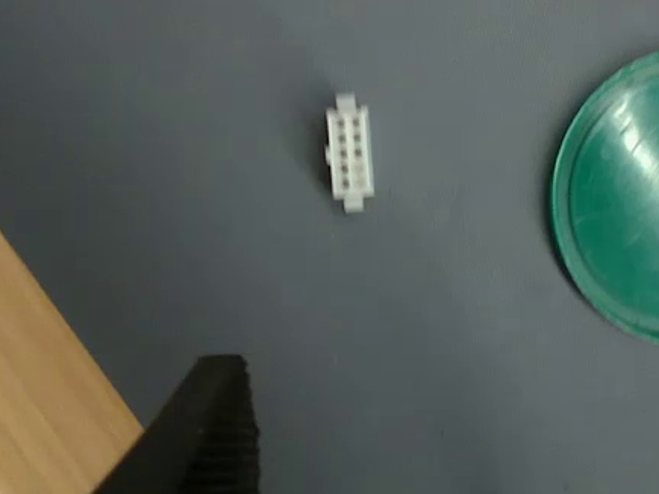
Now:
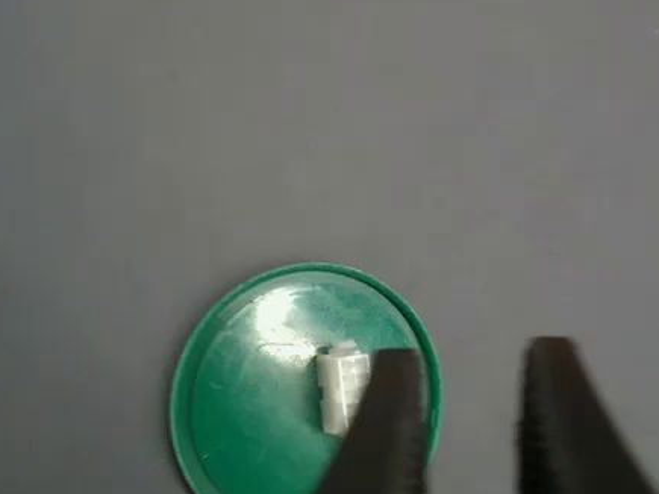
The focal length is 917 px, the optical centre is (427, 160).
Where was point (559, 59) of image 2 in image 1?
out of view
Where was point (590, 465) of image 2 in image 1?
on the gripper
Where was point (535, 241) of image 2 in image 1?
out of view
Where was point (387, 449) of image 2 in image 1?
on the gripper
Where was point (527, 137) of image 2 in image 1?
out of view
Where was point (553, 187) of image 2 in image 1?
out of view
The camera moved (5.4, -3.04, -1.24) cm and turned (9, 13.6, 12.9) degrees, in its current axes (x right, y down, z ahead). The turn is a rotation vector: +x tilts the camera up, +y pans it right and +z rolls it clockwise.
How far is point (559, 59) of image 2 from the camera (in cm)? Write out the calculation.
Match in image 1: out of view, so can't triangulate
Depth ≈ 33.1 cm
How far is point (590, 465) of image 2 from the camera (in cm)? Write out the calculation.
Match in image 1: it moves with the camera, so can't triangulate
Depth ≈ 13.7 cm
